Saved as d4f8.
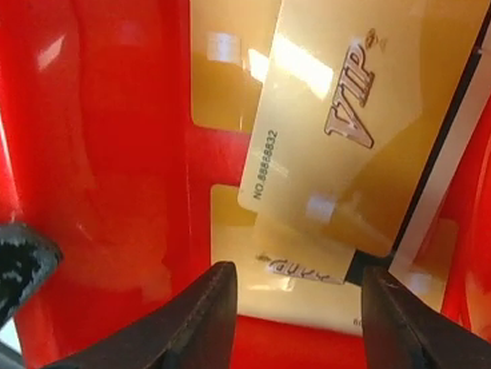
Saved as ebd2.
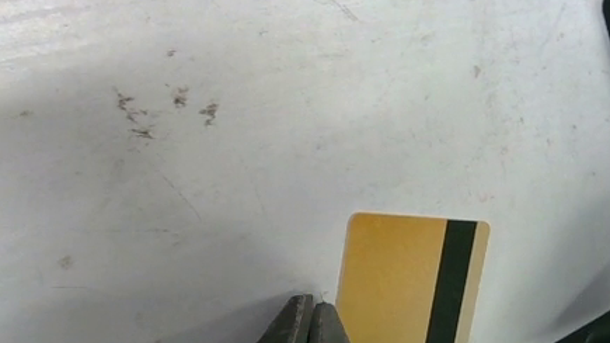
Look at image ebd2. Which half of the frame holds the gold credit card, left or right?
Right
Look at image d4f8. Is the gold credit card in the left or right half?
Right
